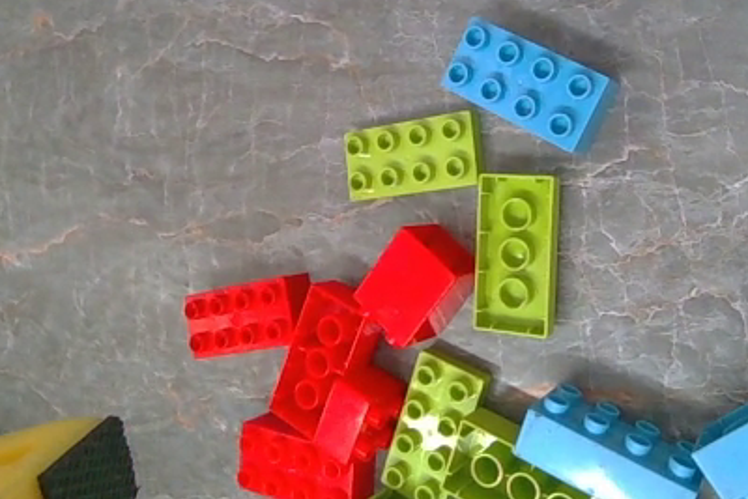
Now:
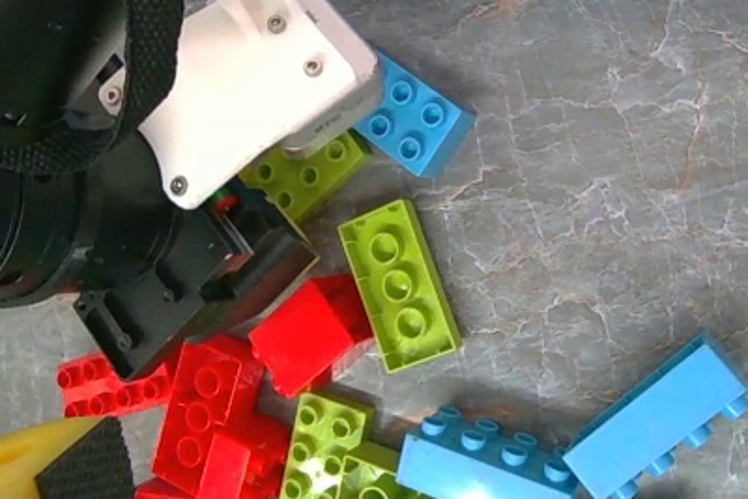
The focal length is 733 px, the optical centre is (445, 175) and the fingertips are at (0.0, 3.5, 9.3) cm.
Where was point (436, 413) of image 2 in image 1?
[556, 390]
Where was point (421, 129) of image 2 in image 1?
[571, 104]
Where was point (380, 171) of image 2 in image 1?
[519, 138]
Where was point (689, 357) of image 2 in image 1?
out of view
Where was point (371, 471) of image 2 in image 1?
[482, 437]
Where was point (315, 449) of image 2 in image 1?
[429, 408]
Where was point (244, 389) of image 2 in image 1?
[364, 342]
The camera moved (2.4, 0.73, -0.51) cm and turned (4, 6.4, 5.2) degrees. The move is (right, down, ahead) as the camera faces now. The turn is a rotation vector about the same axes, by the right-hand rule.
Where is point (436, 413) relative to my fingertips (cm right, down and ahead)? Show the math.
Match in image 1: (556, 390)
Lens distortion: small
Corrected for the turn = (556, 390) rotated by (-4, -6.4, -5.2) degrees = (496, 436)
Disparity in x = 496 - 436 = 60 px
Pixels from centre = 496 - 445 = 51 px
Depth = (focal length * move right - pixels from centre * move ahead) / disparity = (733 * 2.4 - 51 * (-0.51)) / 60 = (1759.2 - (-26.01)) / 60 = 1785.21 / 60 = 29.8 cm
Right of the camera = (x - centre x) * depth / focal length = (436 - 445) * 29.8 / 733 = -0.4 cm
Down from the camera = (y - centre y) * depth / focal length = (413 - 175) * 29.8 / 733 = 9.7 cm
Offset = (right, down, depth) - fingertips = (-0.4, 9.7, 29.8) - (0.0, 3.5, 9.3) = (-0.4, 6.2, 20.5) cm
Would the fingertips close on that exact spot? no
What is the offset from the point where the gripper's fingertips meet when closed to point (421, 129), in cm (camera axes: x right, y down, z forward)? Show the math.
Match in image 1: (571, 104)
Lens distortion: small
Corrected for the turn = (571, 104) rotated by (-4, -6.4, -5.2) degrees = (483, 149)
Disparity in x = 483 - 421 = 62 px
Pixels from centre = 483 - 445 = 38 px
Depth = (focal length * move right - pixels from centre * move ahead) / disparity = (733 * 2.4 - 38 * (-0.51)) / 62 = (1759.2 - (-19.38)) / 62 = 1778.58 / 62 = 28.7 cm
Right of the camera = (x - centre x) * depth / focal length = (421 - 445) * 28.7 / 733 = -0.9 cm
Down from the camera = (y - centre y) * depth / focal length = (129 - 175) * 28.7 / 733 = -1.8 cm
Offset = (right, down, depth) - fingertips = (-0.9, -1.8, 28.7) - (0.0, 3.5, 9.3) = (-0.9, -5.3, 19.4) cm
Would the fingertips close on that exact spot? no
